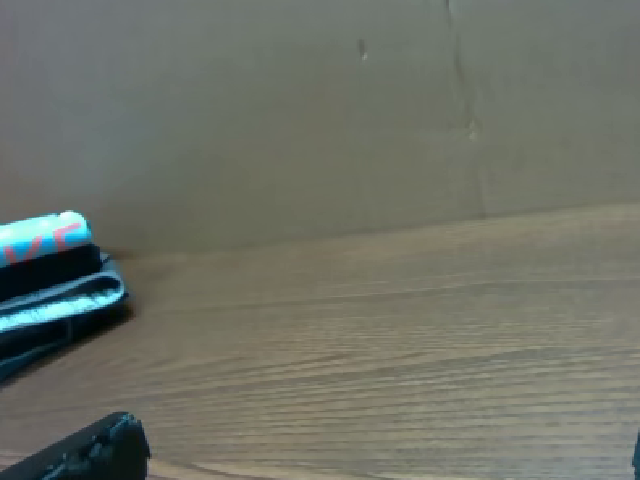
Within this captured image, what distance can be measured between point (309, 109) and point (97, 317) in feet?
1.17

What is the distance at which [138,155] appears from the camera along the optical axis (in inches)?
29.79

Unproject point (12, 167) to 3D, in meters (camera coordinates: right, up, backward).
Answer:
(-0.458, 0.109, -0.855)

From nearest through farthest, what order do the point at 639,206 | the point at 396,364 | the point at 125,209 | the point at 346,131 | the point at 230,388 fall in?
the point at 396,364
the point at 230,388
the point at 639,206
the point at 346,131
the point at 125,209

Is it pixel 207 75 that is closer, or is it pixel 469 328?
pixel 469 328

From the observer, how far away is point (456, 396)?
14.20 inches

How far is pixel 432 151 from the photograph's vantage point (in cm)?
60.0

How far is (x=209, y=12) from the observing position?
62.0cm

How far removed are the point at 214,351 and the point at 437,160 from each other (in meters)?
0.32

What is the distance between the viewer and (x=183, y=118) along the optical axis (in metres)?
0.70

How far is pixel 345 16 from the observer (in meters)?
0.57

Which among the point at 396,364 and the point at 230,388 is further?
the point at 230,388

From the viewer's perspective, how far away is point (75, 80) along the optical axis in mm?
734

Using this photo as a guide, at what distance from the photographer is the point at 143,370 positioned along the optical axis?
53.3 centimetres

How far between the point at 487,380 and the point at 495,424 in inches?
1.74

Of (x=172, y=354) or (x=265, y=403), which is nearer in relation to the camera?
(x=265, y=403)

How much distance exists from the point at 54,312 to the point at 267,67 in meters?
0.36

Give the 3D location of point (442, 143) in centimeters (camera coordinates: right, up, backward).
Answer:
(14.1, 11.1, -59.1)

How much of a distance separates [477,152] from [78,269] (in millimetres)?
473

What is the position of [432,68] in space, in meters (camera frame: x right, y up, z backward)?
(0.122, 0.185, -0.558)

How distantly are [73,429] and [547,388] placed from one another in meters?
0.39

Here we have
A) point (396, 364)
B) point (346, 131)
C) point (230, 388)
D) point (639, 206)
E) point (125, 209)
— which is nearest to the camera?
point (396, 364)

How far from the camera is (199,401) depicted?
0.45m
